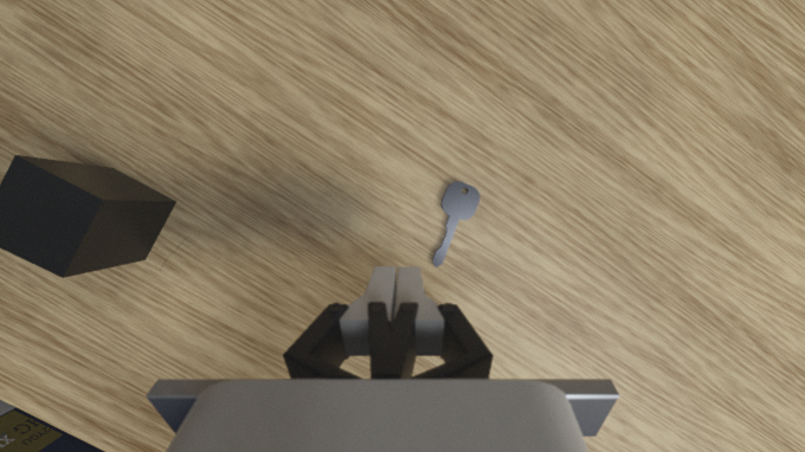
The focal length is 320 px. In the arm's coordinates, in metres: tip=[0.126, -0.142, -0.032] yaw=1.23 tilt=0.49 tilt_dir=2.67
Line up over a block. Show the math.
Block: pixel (76, 215)
Where the gripper would land: (397, 264)
Error right in the image: about -0.137 m
Error up in the image: about 0.030 m
Image right, in the arm's axes = (cos(yaw), sin(yaw)) = (cos(1.23), sin(1.23)) = (0.334, 0.942)
Image up, in the arm's axes = (-sin(yaw), cos(yaw)) = (-0.942, 0.334)
Move = error right * image right + error up * image up = -0.137 * (0.334, 0.942) + 0.030 * (-0.942, 0.334) = (-0.074, -0.119) m
New position = tip + move = (0.126, -0.142) + (-0.074, -0.119) = (0.052, -0.261) m
Length of the move = sqrt((-0.074)^2 + (-0.119)^2) = 0.140 m
Already lined up (within 0.02 m)? 0.140 >= 0.02, so no
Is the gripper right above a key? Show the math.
Key: pixel (456, 211)
Where the gripper would land: (397, 264)
Error right in the image: about 0.035 m
Error up in the image: about 0.033 m
Image right, in the arm's axes = (cos(yaw), sin(yaw)) = (cos(1.23), sin(1.23)) = (0.334, 0.942)
Image up, in the arm's axes = (-sin(yaw), cos(yaw)) = (-0.942, 0.334)
Move = error right * image right + error up * image up = 0.035 * (0.334, 0.942) + 0.033 * (-0.942, 0.334) = (-0.019, 0.044) m
New position = tip + move = (0.126, -0.142) + (-0.019, 0.044) = (0.107, -0.098) m
Length of the move = sqrt((-0.019)^2 + 0.044^2) = 0.048 m
Lined up (within 0.02 m)? 0.048 >= 0.02, so no
